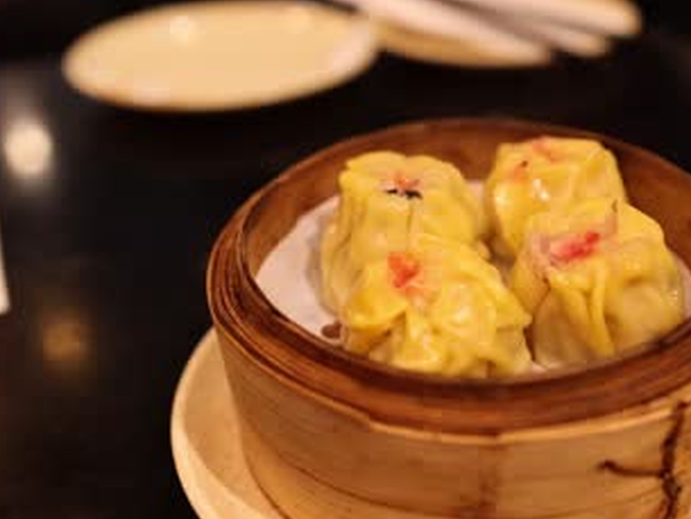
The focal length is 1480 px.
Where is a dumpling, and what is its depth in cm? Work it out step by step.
Location: (436, 313)
Edge pixels: (352, 295), (522, 332)
Apparent size = √((522 − 352)² + (332 − 295)²) = 174 px
Physical size ≈ 4.8 cm
Distance = focal length × physical size / apparent size = 1480 × 4.8 / 174 = 40.8 cm
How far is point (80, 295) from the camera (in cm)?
54.7
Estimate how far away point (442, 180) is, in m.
0.462
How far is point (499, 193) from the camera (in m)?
0.462
